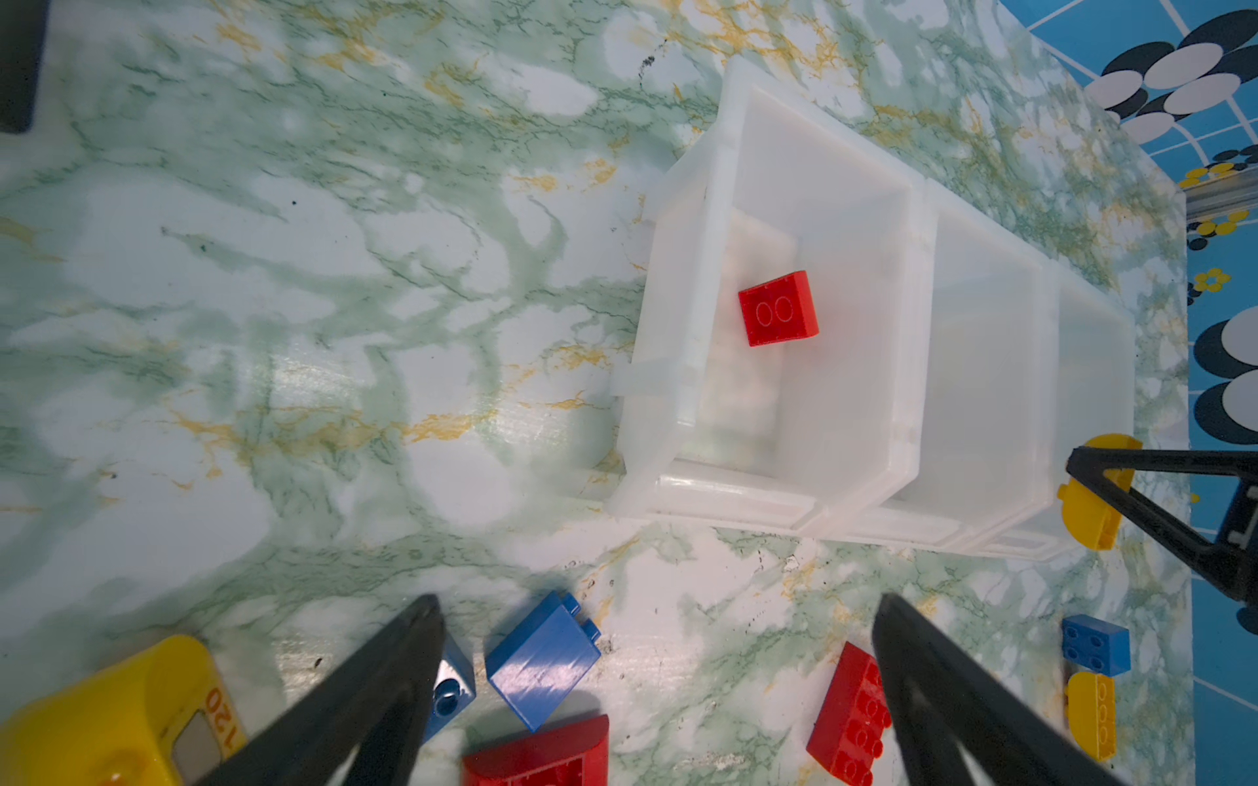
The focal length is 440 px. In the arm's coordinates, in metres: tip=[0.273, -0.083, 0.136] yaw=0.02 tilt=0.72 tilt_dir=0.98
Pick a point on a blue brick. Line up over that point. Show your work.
Blue brick: at (548, 653)
Where the gripper would land: (530, 509)
Offset right in the picture ≈ 0.006 m
Offset up in the picture ≈ -0.055 m
Picture right, in the arm's axes = (cos(yaw), sin(yaw)) = (cos(0.02), sin(0.02)) = (1.000, 0.020)
Picture up, in the arm's axes = (-sin(yaw), cos(yaw)) = (-0.020, 1.000)
Move = offset right × picture right + offset up × picture up = 0.006 × (1.000, 0.020) + (-0.055) × (-0.020, 1.000) = (0.007, -0.055) m
Goal = tip + move = (0.273, -0.083) + (0.007, -0.055) = (0.280, -0.138) m
Length of the move = √(0.007² + (-0.055)²) = 0.055 m
Lined up already (within 0.02 m)? 0.055 ≥ 0.02, so no
